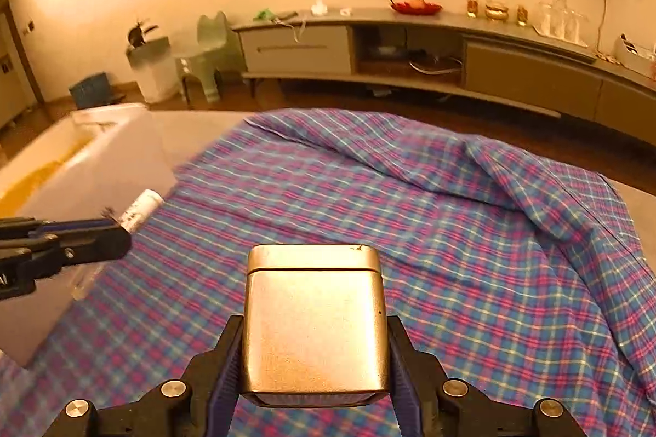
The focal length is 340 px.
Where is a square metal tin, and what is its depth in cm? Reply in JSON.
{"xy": [314, 320], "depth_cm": 9.9}
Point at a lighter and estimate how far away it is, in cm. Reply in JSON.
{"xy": [141, 207], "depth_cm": 17.7}
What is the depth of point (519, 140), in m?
1.150
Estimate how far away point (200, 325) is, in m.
0.260
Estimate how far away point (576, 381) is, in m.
0.158
